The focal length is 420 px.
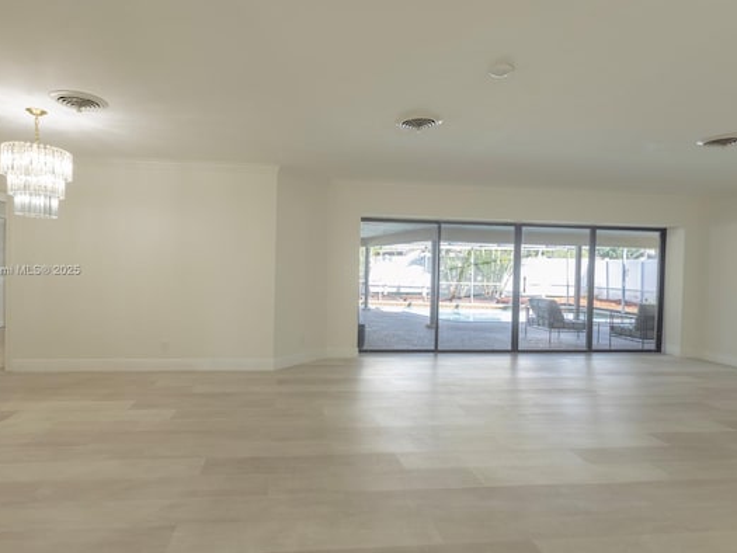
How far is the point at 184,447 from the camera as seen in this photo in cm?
282

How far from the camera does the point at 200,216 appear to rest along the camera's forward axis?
484 centimetres

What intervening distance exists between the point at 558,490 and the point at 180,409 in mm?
2941

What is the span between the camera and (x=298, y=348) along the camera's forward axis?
17.6 ft

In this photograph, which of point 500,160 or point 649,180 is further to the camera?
point 649,180

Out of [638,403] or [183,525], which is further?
[638,403]

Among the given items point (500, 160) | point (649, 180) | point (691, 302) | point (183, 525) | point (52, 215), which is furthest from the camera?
point (691, 302)

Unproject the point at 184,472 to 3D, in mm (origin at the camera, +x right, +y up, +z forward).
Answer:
(-1120, -1187, 2488)

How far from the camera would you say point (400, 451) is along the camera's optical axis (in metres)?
2.89

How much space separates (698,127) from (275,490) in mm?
4122

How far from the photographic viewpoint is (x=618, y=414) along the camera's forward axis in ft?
12.5

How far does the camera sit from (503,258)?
262 inches

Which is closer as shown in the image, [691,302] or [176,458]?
[176,458]

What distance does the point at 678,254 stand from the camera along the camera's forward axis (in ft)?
21.9

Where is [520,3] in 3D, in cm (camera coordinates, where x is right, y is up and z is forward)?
(67, 121, 186)

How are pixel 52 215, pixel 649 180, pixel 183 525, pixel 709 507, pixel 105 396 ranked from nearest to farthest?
1. pixel 183 525
2. pixel 709 507
3. pixel 52 215
4. pixel 105 396
5. pixel 649 180

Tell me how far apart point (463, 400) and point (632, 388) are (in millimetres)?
2087

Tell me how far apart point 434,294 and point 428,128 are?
3310mm

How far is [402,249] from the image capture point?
656 centimetres

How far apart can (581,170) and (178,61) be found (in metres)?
4.39

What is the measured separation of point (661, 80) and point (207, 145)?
3.68m

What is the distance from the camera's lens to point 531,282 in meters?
6.67

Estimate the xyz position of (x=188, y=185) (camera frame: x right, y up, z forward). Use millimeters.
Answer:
(-2131, 1072, 4799)
